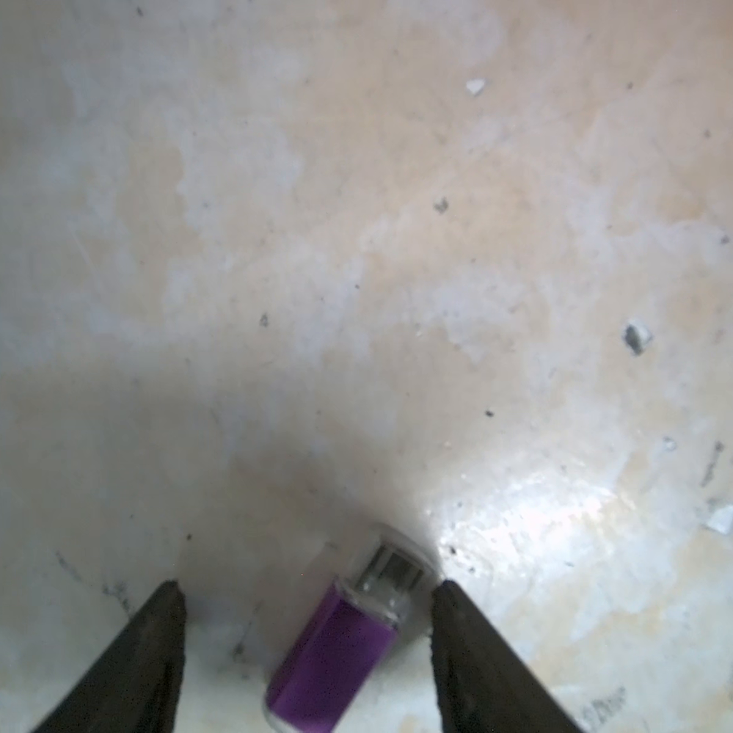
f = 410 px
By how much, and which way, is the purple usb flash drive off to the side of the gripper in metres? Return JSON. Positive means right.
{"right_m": 0.005}
